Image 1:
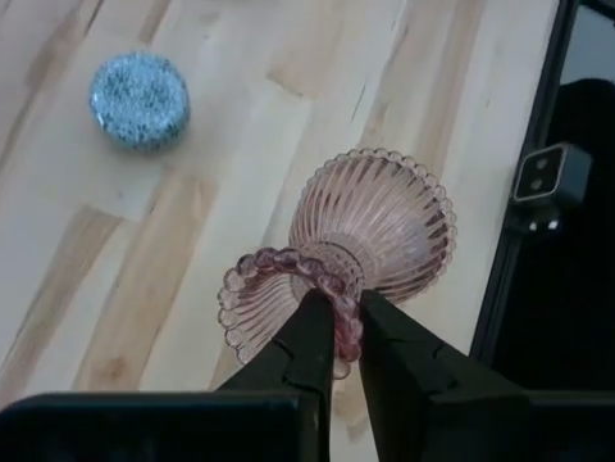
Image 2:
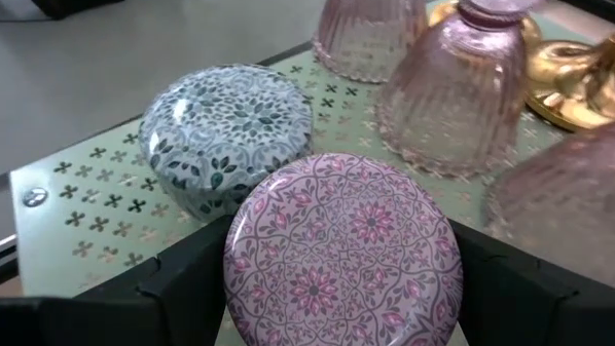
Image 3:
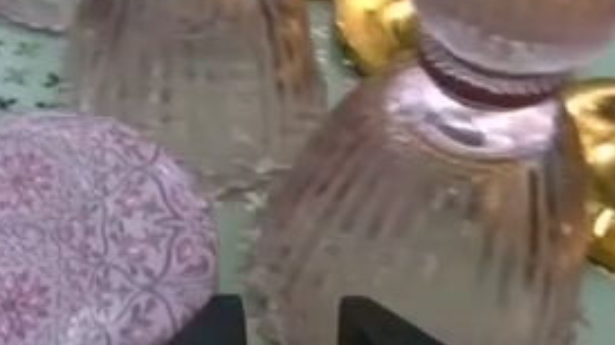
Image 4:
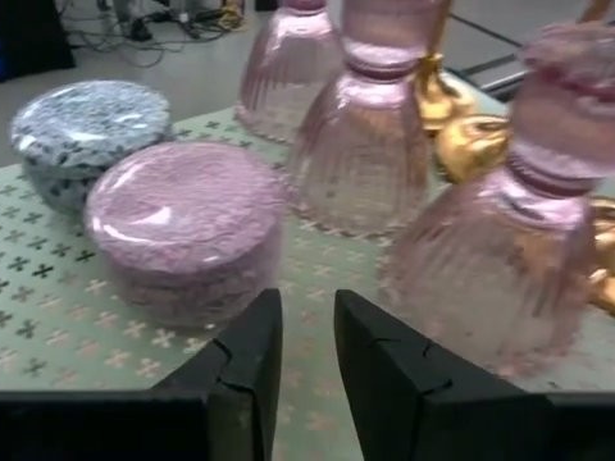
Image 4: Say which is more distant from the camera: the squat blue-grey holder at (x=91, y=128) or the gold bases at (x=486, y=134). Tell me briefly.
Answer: The gold bases lies farther out.
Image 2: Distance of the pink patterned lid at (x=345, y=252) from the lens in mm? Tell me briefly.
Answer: I'd say 83 mm.
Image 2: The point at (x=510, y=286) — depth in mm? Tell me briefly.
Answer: Looks like 70 mm.
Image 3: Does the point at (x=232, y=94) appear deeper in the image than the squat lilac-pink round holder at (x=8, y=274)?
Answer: yes
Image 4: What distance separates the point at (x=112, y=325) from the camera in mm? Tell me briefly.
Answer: That's 137 mm.
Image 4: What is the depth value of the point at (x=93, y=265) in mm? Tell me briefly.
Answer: It's roughly 153 mm from the lens.
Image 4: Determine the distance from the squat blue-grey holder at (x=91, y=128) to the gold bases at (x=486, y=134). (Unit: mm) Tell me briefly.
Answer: Best guess: 175 mm.
